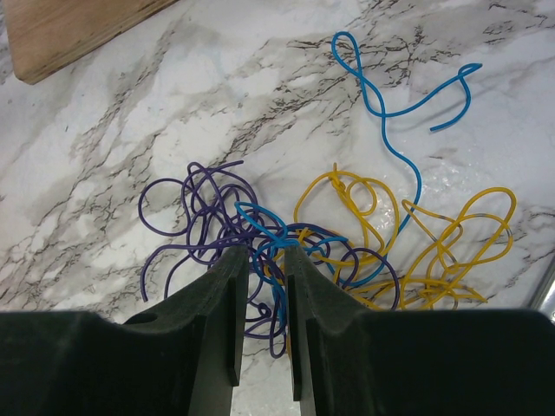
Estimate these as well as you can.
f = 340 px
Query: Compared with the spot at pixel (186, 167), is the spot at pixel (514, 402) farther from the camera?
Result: No
